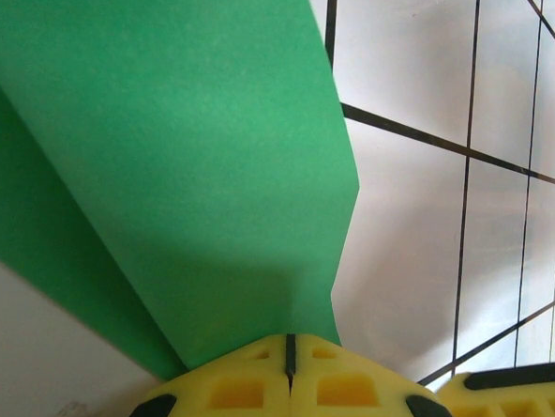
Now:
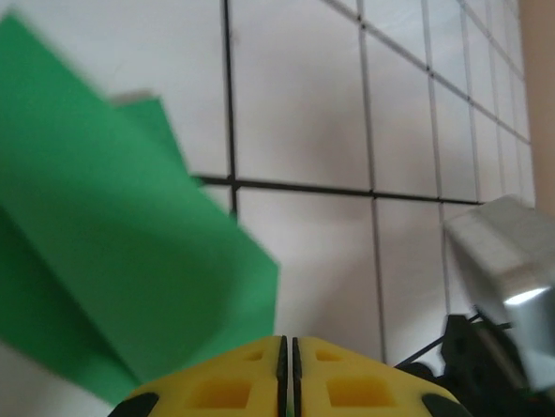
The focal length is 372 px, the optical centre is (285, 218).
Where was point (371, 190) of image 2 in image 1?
[467, 146]
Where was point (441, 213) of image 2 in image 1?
[527, 184]
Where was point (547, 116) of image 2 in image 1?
out of view
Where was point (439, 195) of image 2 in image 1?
[528, 167]
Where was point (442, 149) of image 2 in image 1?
[539, 113]
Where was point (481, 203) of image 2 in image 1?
out of view
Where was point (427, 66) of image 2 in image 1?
[539, 9]
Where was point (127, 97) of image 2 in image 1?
out of view
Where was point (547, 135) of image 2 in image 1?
out of view
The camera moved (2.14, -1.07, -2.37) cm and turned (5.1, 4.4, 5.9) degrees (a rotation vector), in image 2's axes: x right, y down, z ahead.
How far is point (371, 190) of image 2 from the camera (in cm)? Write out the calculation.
Match in image 1: (467, 146)
Lens distortion: small
Corrected for the turn = (467, 146) rotated by (-5.1, -4.4, -5.9) degrees = (424, 166)
Shift in x = 424 - 371 = 53 px
Pixels from centre = 424 - 285 = 139 px
Depth = (focal length * move right - pixels from centre * move ahead) / shift = (372 * 2.14 - 139 * (-2.37)) / 53 = (796.08 - (-329.43)) / 53 = 1125.51 / 53 = 21.2 cm
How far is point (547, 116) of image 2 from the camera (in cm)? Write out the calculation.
Match in image 1: out of view, so can't triangulate
Estimated depth ≈ 61.2 cm
